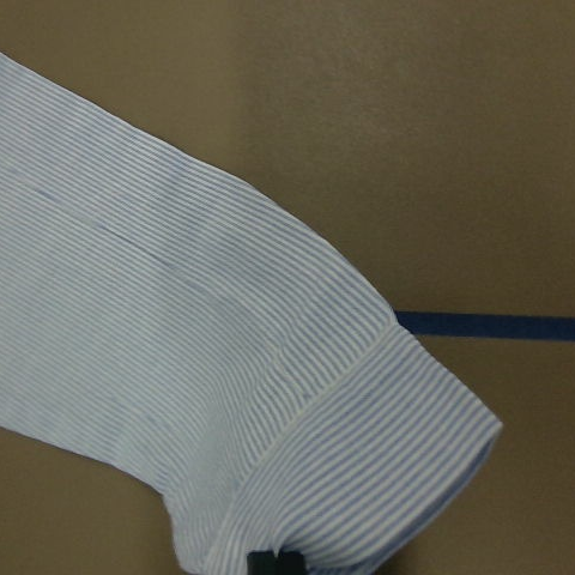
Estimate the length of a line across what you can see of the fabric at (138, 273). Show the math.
Real size ≈ 15.3 cm
Endpoints: (40, 439), (204, 163)
Apparent size = √((204 - 40)² + (439 - 163)²) = 321 px
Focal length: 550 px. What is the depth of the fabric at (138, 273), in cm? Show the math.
Distance from the camera = focal length × real size / apparent size = 550 × 15.3 / 321 = 26.2 cm
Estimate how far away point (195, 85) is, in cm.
26.8
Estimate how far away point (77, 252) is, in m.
0.269
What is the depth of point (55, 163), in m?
0.276
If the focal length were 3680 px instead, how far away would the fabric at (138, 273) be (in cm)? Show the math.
Distance from the camera = focal length × real size / apparent size = 3680 × 15.3 / 321 = 175.4 cm
